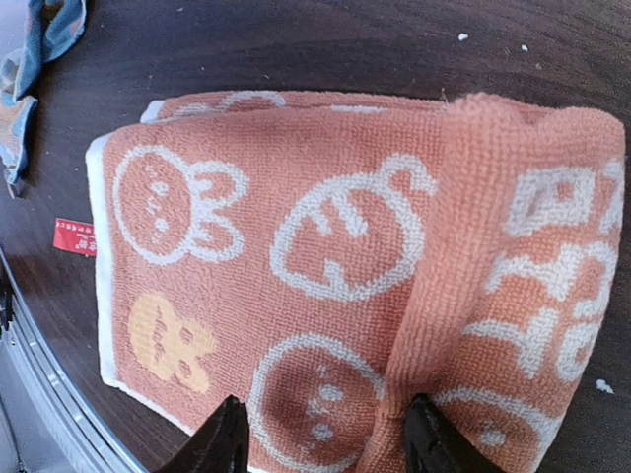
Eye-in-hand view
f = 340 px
Question: To point my fingers straight at the orange towel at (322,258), up or down in my image?
Answer: Go up.

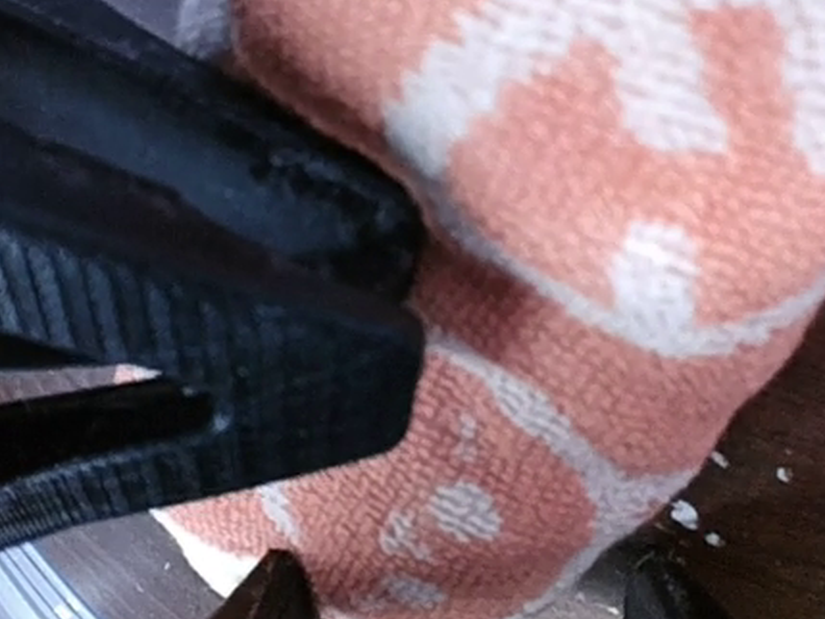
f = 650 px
Question: To point my fingers straight at the orange towel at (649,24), up or down in my image?
Answer: Go up.

